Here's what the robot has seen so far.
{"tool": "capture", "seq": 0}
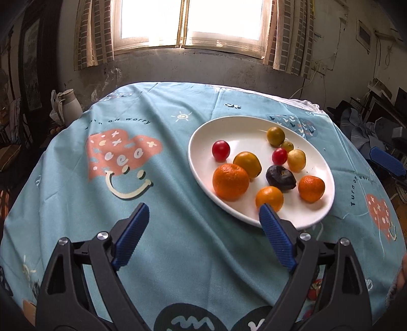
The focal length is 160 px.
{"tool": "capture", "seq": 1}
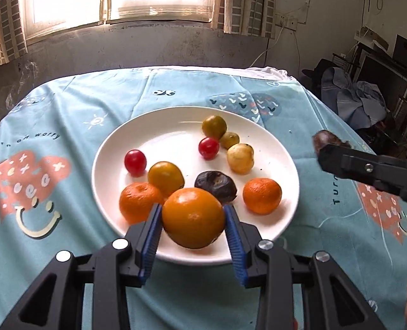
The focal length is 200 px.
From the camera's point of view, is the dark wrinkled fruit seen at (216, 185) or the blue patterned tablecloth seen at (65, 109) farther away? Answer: The blue patterned tablecloth sits farther back.
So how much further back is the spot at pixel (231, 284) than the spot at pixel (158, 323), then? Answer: Just about 3.5cm.
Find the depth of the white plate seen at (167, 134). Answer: 29.9cm, roughly.
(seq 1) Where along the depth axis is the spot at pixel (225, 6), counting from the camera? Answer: The depth is 62.7cm.
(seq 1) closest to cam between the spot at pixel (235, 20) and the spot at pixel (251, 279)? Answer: The spot at pixel (251, 279) is in front.
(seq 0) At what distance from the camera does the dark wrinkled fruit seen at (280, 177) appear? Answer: Its depth is about 20.2cm.
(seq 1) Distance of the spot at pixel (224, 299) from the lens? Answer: Approximately 15.1cm.
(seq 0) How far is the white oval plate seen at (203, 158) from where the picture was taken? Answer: It's 24.3cm away.
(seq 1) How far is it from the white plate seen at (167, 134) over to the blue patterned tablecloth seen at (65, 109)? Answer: Approximately 22.9cm.
